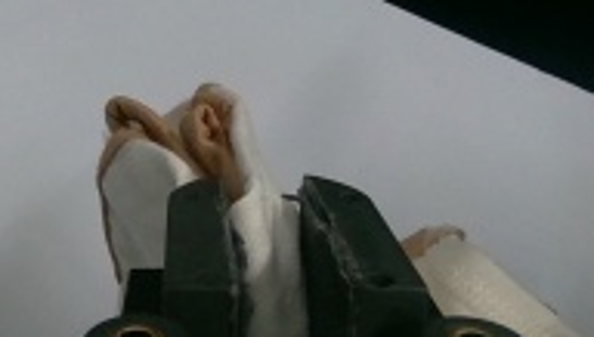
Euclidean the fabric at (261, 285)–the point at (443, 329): 2.7 cm.
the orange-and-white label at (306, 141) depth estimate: Orange-and-white label not visible.
